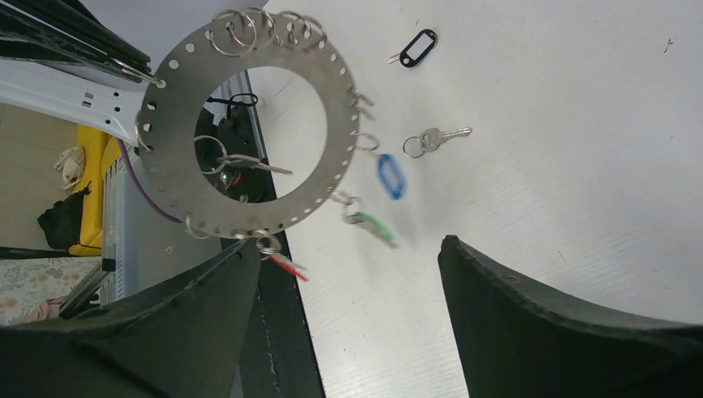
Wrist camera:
Which sits in front relative to the camera, the spot at (392, 274) or the spot at (598, 265)? Answer in a sentence.
Between the spot at (392, 274) and the spot at (598, 265), the one closer to the camera is the spot at (598, 265).

Depth-wise, which is further back, the spot at (431, 47) or the spot at (33, 135)? Answer in a sentence.
In this photo, of the spot at (431, 47) and the spot at (33, 135), the more distant one is the spot at (33, 135).

Which has the larger depth value, the spot at (429, 175) or the spot at (589, 274)? Answer in a sentence.
Between the spot at (429, 175) and the spot at (589, 274), the more distant from the lens is the spot at (429, 175).

How far off is the spot at (35, 209) from whoever took this picture? Give it in cm. Answer in a sentence.
As far as I can tell, the spot at (35, 209) is 226.6 centimetres from the camera.

Next, the distance between the spot at (431, 47) and the spot at (429, 175). Give it in cm. Answer in a sentence.
The spot at (429, 175) lies at a distance from the spot at (431, 47) of about 14.6 centimetres.

